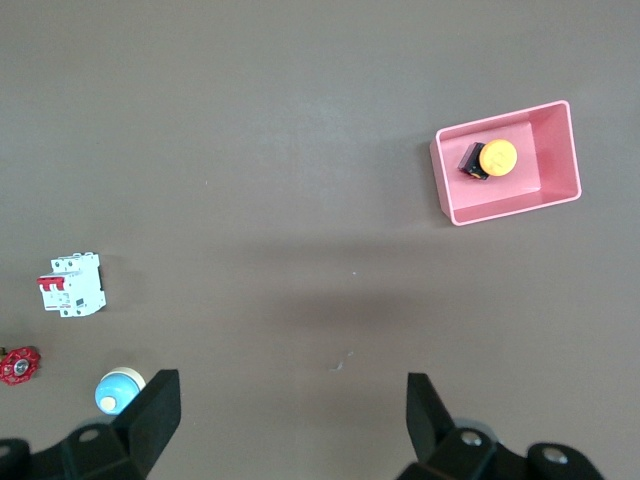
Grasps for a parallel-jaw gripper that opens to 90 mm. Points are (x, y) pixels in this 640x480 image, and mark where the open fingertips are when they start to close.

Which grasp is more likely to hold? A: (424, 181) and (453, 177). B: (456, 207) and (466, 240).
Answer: A

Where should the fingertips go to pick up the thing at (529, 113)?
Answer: [[501, 195], [505, 222]]

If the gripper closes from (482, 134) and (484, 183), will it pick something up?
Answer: Yes

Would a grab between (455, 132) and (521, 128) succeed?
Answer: No

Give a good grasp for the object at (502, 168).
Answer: [[485, 132], [490, 184]]

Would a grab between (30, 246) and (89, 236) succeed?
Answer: No

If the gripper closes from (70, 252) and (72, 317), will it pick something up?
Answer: Yes

